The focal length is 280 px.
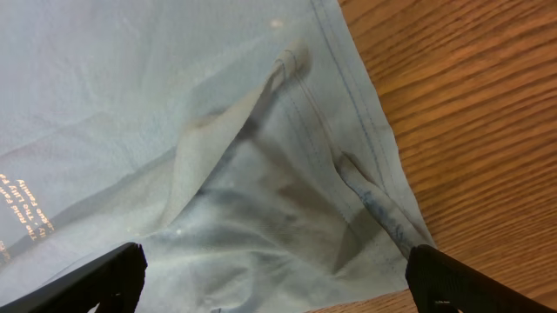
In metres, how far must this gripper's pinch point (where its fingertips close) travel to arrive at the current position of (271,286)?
0.115

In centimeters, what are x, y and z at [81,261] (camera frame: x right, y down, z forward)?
(-14.9, 8.1, 21.3)

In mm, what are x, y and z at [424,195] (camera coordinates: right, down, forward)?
(94, 25, 179)

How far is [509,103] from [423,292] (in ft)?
0.462

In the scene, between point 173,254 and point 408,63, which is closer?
point 408,63

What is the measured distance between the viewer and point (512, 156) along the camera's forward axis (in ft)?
0.556

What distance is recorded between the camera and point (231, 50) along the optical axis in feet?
0.569

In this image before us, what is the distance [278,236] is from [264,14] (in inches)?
5.45

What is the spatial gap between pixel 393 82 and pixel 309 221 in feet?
0.328

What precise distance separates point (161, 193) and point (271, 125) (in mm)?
91

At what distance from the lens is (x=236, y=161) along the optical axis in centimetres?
18.3

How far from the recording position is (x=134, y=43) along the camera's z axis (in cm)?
17.8

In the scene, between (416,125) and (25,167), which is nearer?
(416,125)

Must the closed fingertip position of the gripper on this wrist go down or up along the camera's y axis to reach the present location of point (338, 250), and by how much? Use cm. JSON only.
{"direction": "down", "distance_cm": 2.7}

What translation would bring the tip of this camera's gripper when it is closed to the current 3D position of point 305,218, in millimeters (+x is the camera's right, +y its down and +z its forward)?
(19, 6, 88)

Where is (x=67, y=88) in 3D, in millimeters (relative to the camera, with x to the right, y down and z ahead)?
(-140, -45, 188)

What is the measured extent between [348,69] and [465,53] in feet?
0.218

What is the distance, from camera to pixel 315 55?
169 mm

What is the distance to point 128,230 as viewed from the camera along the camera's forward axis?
0.669 feet

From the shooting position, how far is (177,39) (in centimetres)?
17.5

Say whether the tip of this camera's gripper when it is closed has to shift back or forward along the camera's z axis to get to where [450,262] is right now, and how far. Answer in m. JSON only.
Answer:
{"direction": "back", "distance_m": 0.019}

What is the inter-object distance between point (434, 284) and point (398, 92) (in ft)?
0.391

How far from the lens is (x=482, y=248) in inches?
7.16

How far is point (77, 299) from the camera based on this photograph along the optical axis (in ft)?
0.211

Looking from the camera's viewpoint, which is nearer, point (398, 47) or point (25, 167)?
point (398, 47)
